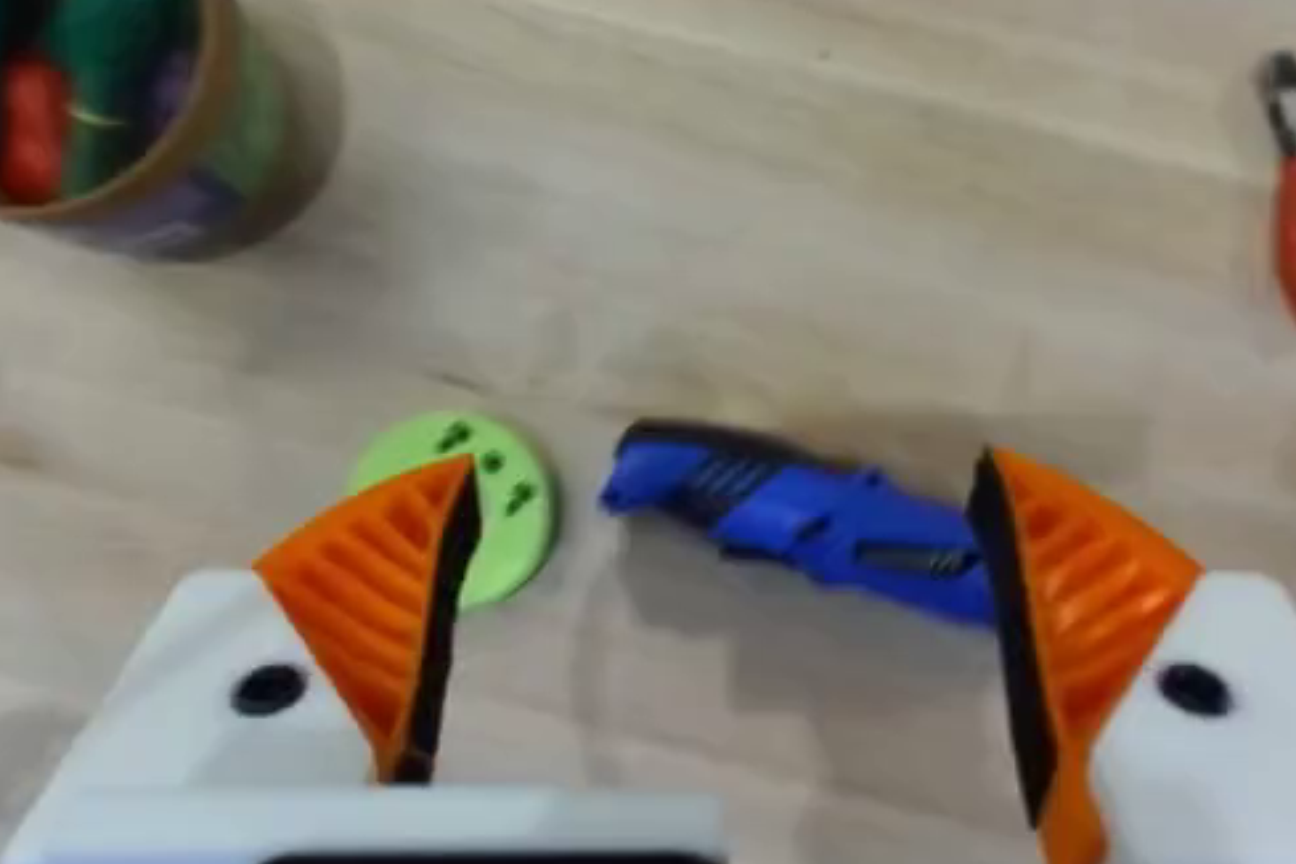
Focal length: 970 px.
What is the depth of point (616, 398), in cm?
44.0
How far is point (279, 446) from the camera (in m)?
0.442
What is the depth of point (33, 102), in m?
0.384
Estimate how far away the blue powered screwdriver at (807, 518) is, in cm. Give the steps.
Real span ≈ 4.6 cm
Edges: (793, 567), (825, 460)
Span in pixels = sqrt((825 - 793)^2 + (567 - 460)^2) = 112 px
Distance = focal length * real span / span in pixels = 970 * 4.6 / 112 = 39.8 cm
